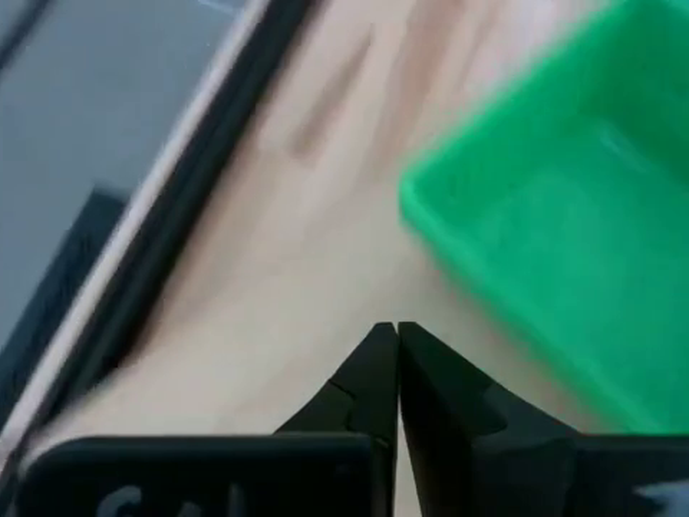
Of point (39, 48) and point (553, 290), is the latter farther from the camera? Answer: no
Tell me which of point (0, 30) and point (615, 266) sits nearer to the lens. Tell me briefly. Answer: Point (615, 266) is in front.
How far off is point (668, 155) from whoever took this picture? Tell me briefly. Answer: About 0.214 meters from the camera.
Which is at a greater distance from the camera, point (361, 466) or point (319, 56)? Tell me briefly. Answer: Farther: point (319, 56)
